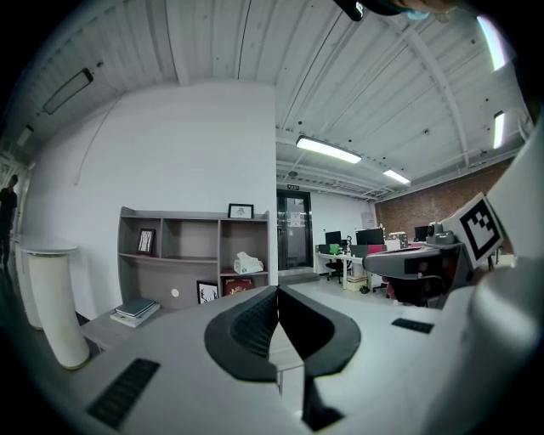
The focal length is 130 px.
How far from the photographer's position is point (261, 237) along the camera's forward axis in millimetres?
778

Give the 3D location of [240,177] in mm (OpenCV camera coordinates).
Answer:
(-218, -271, 804)

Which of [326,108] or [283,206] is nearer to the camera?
[326,108]

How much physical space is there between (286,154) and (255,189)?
1.971m

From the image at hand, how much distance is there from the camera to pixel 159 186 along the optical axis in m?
0.653

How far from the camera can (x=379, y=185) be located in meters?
3.402

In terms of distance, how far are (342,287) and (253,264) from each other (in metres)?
2.843

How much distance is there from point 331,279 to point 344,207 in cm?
242.5

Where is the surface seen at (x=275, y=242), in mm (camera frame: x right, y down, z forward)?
(10, 147, 795)

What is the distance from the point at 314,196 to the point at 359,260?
7.674ft

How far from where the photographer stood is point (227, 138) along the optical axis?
0.827m

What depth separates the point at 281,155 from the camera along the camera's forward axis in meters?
2.461

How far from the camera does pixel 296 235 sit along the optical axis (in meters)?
3.552

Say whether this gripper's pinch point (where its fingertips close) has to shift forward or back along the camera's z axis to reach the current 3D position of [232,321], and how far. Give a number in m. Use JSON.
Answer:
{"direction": "back", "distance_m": 0.059}

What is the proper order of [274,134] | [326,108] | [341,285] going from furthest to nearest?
[341,285]
[326,108]
[274,134]

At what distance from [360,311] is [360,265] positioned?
3.812 feet

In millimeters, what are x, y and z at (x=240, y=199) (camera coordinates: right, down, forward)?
(-208, -125, 782)

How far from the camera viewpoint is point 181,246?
64.5cm

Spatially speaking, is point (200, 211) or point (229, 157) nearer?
point (200, 211)

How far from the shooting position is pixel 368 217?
14.258 ft

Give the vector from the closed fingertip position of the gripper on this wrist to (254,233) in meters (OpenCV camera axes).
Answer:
(-0.128, 0.032, 0.661)

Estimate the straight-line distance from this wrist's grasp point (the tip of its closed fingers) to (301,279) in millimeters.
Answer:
3384

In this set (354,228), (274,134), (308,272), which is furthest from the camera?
(354,228)

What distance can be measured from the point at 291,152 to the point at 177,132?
6.743 feet

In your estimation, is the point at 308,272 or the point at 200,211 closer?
the point at 200,211

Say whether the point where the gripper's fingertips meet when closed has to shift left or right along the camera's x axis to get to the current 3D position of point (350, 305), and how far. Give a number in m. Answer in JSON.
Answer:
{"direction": "right", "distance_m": 1.251}

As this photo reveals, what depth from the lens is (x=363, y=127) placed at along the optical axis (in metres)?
1.557
